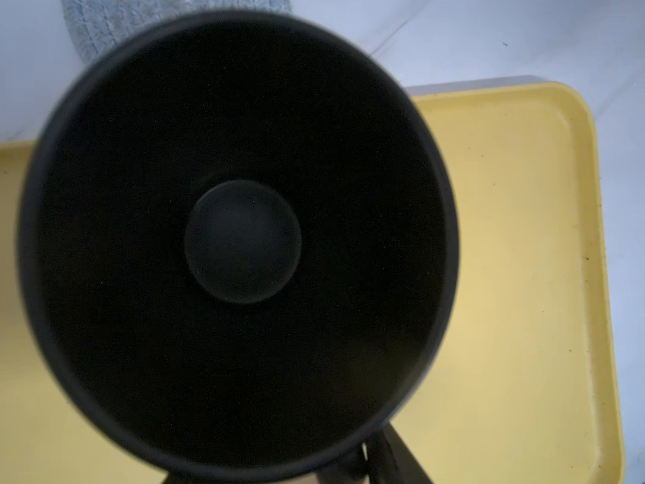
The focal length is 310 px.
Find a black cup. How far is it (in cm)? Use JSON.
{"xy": [238, 225], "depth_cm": 15.3}
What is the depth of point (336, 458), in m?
0.069
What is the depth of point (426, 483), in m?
0.067
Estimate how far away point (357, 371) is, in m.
0.088
